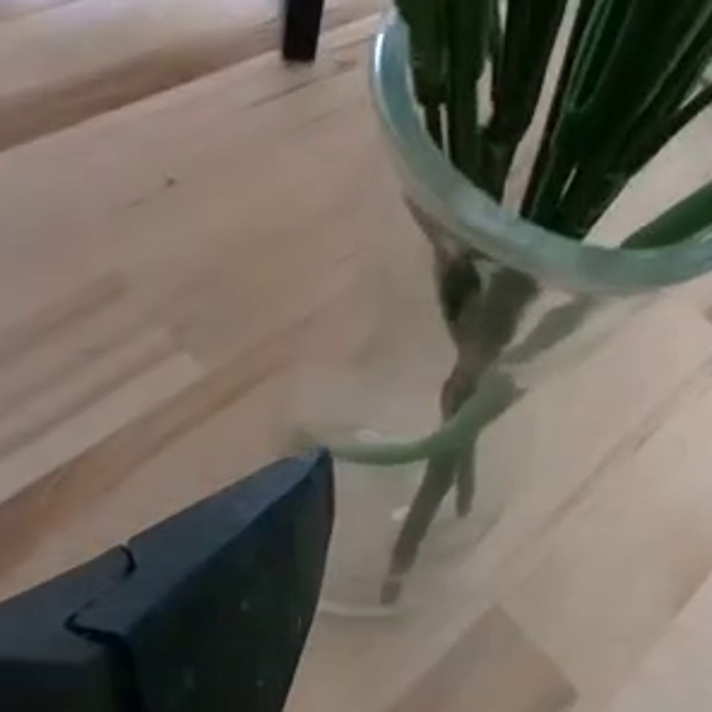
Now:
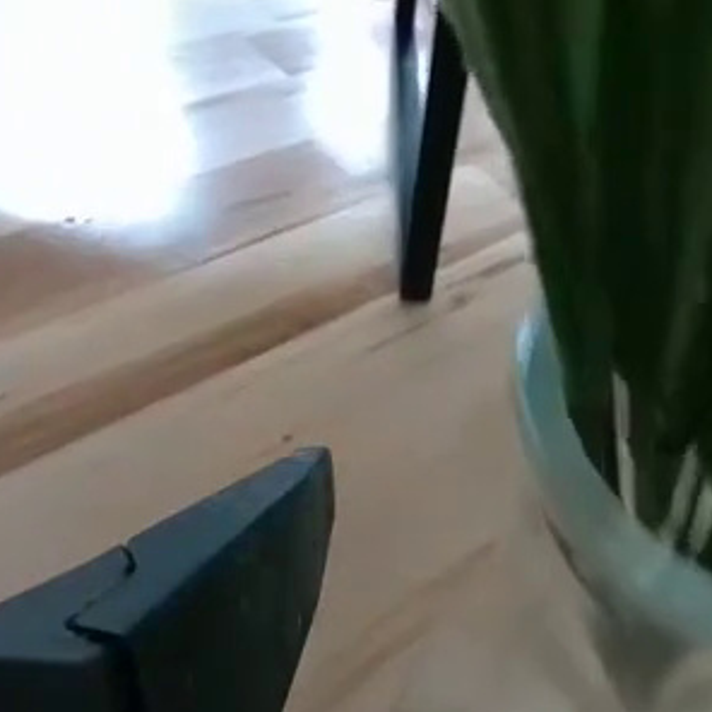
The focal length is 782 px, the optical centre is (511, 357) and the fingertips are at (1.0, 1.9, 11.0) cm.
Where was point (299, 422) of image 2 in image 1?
[183, 168]
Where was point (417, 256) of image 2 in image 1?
[299, 11]
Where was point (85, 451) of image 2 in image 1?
out of view
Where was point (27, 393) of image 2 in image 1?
out of view
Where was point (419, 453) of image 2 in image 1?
[302, 205]
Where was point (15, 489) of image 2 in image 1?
out of view
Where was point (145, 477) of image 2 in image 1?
[29, 210]
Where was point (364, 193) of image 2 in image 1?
out of view
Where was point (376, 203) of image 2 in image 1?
out of view
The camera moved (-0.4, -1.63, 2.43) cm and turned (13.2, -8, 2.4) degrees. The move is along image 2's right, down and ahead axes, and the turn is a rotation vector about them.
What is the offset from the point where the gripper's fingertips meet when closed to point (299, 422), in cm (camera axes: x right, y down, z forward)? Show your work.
In image 1: (183, 168)
Lens distortion: small
With the camera's turn undone = (183, 168) rotated by (-13.2, 8, -2.4) degrees = (309, 367)
Parallax in y = 367 - 422 = -55 px
Pixels from centre = 367 - 357 = 10 px
Depth = (focal length · move down - pixels from centre · move ahead) / parallax = (782 · (-1.63) - 10 · 2.43) / (-55) = (-1274.66 - 24.3) / (-55) = -1298.96 / (-55) = 23.6 cm
Right of the camera = (x - centre x) · depth / focal length = (299 - 511) · 23.6 / 782 = -6.4 cm
Down from the camera = (y - centre y) · depth / focal length = (422 - 357) · 23.6 / 782 = 2.0 cm
Offset = (right, down, depth) - fingertips = (-6.4, 2.0, 23.6) - (1.0, 1.9, 11.0) = (-7.4, 0.1, 12.6) cm
Between the fingers? no
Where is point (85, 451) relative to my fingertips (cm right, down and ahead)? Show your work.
In image 1: out of view, so can't triangulate
Depth by eye ≈ 20.8 cm
Right of the camera = (x - centre x) · depth / focal length = (85 - 511) · 20.8 / 782 = -11.3 cm
Down from the camera = (y - centre y) · depth / focal length = (451 - 357) · 20.8 / 782 = 2.5 cm
Offset = (right, down, depth) - fingertips = (-11.3, 2.5, 20.8) - (1.0, 1.9, 11.0) = (-12.3, 0.6, 9.8) cm
Between the fingers? no
